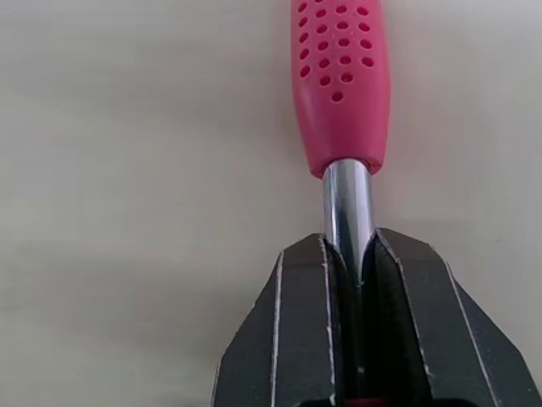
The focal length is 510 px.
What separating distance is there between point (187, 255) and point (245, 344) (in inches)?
1.93

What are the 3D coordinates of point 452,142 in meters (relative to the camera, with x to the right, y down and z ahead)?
(0.043, -0.015, 0.118)

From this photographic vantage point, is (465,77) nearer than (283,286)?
No

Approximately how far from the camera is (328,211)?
0.312 ft

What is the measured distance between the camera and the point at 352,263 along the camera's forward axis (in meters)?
0.087

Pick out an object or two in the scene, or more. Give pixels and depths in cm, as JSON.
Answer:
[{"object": "hammer", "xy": [339, 39], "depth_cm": 11.0}]

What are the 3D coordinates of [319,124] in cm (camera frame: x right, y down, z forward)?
(1.0, -1.6, 10.3)

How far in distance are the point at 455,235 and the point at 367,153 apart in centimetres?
2.7

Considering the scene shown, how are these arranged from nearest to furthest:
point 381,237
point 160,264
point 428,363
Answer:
1. point 428,363
2. point 381,237
3. point 160,264

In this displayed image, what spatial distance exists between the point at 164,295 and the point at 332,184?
4.3 cm

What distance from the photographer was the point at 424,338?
0.060 meters

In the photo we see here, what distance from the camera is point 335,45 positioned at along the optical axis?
11.0cm

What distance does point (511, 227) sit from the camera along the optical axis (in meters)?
0.106

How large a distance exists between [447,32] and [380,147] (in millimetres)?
55

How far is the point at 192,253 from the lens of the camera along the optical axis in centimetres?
11.1

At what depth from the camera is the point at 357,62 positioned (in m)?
0.107

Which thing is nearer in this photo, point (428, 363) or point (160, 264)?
point (428, 363)

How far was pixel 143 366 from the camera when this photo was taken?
3.99 inches
